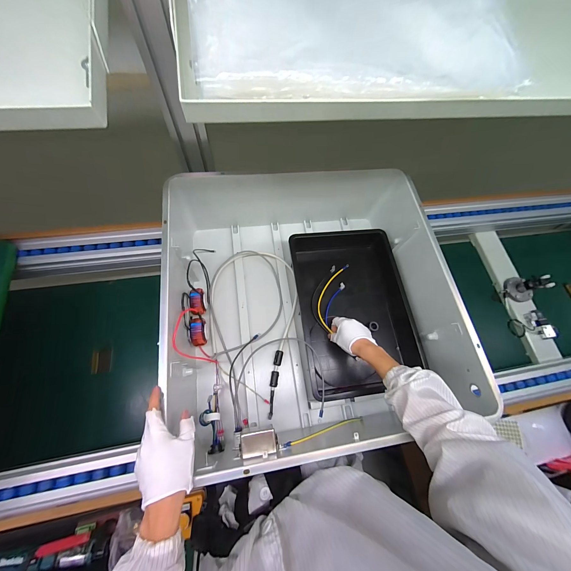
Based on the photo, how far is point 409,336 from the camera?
67.6 centimetres

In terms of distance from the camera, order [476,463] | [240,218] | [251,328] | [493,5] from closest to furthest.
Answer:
[476,463] → [493,5] → [251,328] → [240,218]

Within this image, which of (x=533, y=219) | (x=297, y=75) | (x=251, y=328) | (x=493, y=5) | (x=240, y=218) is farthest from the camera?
(x=533, y=219)

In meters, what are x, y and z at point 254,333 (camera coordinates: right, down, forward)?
(-0.084, 0.133, 0.676)

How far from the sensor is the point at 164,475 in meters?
0.35

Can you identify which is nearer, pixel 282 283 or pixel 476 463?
pixel 476 463

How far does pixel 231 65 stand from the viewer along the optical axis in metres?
0.24

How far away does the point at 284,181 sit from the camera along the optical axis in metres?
0.75

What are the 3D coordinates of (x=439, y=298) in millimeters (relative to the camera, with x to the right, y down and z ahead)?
(358, 30, 583)

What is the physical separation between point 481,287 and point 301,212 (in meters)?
0.88

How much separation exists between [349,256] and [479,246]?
0.71 meters

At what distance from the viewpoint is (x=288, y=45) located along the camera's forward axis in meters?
0.26

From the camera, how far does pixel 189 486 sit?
36.0 centimetres

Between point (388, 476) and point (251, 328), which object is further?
point (388, 476)

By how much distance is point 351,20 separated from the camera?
0.970ft

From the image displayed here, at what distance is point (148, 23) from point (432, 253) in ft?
2.23

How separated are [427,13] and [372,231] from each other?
46.3cm

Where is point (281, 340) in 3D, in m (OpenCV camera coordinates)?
(-0.010, 0.149, 0.673)

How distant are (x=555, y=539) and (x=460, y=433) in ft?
0.45

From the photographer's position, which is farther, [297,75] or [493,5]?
[493,5]

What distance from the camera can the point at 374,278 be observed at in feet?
2.47

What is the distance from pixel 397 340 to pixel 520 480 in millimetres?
437

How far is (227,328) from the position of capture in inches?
26.51
